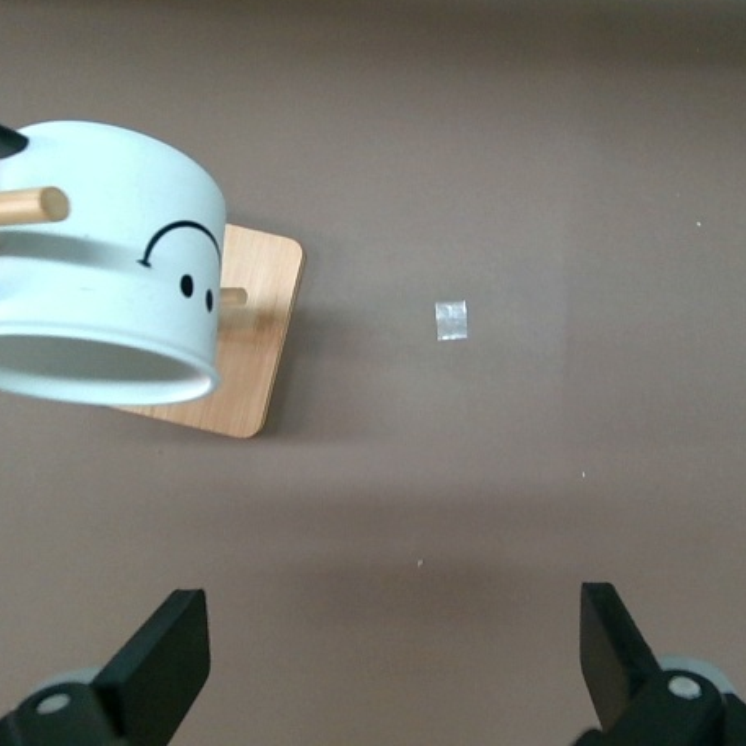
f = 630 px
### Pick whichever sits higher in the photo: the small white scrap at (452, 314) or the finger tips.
The small white scrap at (452, 314)

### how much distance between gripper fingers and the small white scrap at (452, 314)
About 355 millimeters

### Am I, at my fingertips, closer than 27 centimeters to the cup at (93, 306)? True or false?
True

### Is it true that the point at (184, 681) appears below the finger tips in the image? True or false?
True

